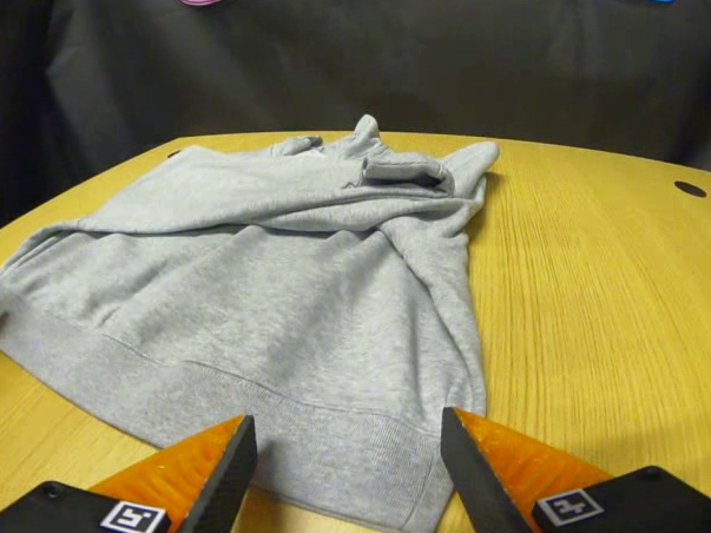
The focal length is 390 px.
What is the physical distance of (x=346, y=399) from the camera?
0.169 meters

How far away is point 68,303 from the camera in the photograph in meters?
0.229

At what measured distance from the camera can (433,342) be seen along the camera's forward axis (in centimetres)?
19.8

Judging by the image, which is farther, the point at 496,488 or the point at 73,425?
the point at 73,425

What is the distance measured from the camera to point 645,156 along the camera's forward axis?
19.74 inches

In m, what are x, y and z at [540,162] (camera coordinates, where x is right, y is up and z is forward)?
(0.263, 0.165, 0.474)

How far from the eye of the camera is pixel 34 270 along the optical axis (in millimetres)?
260

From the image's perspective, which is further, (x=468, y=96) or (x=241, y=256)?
(x=468, y=96)

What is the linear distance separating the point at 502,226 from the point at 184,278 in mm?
267

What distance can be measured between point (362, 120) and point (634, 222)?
0.416 metres

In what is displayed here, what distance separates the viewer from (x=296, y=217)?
0.311 meters

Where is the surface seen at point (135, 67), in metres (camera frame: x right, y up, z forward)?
(-0.528, 0.540, 0.677)

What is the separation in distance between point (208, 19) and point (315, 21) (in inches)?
9.45

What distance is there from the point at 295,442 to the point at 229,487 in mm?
54

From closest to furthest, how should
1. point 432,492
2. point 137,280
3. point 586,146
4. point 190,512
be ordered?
point 190,512
point 432,492
point 137,280
point 586,146

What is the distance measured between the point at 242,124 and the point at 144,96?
0.992 feet

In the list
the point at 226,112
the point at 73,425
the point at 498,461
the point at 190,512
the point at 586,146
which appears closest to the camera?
the point at 190,512

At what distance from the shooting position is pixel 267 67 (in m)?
0.622

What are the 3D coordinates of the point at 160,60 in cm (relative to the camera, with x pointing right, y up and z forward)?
(-43.7, 52.5, 65.3)

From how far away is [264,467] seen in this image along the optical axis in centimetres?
13.8

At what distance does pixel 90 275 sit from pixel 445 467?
0.302m

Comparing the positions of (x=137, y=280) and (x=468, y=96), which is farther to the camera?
(x=468, y=96)

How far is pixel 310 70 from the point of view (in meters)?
0.608
